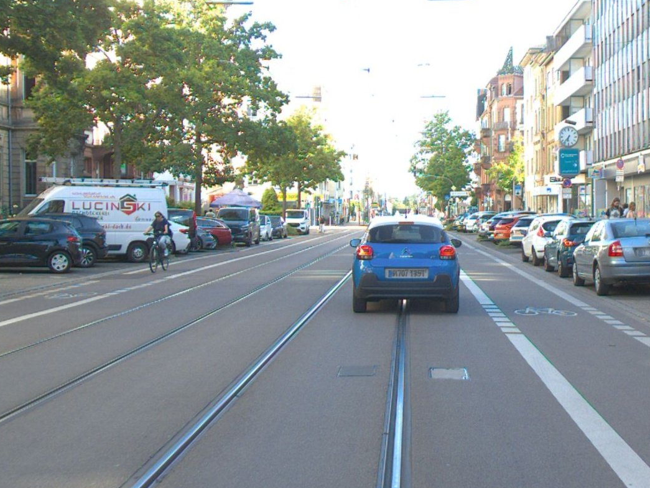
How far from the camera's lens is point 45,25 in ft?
73.8

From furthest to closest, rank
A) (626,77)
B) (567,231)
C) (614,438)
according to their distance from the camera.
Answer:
(626,77) → (567,231) → (614,438)

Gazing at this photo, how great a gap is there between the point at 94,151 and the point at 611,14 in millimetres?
31446

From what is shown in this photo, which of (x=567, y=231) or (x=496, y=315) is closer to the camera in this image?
(x=496, y=315)

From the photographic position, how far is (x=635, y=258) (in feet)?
60.9

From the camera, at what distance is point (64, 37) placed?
23327 millimetres

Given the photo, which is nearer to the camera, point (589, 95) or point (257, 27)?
point (257, 27)

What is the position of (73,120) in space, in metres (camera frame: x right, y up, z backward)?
(-8.21, 3.88, -34.07)

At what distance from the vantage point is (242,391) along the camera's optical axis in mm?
9193

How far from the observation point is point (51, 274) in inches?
1142

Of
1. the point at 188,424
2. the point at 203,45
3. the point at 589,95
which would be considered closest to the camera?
the point at 188,424

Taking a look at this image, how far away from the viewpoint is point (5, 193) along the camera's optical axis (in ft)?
147

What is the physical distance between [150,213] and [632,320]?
22.3m

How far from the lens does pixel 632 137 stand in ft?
181

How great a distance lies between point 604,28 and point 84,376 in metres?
57.7

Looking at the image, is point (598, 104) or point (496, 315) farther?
point (598, 104)

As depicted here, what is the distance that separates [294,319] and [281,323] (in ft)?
1.84

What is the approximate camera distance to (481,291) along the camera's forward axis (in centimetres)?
2006

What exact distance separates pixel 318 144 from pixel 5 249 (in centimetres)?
5024

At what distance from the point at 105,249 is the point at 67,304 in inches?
500

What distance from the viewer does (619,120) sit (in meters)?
57.5

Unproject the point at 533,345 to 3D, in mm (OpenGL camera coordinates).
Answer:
(2507, -1169, -11923)

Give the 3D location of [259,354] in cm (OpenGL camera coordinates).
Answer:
(-72, -117, -1142)
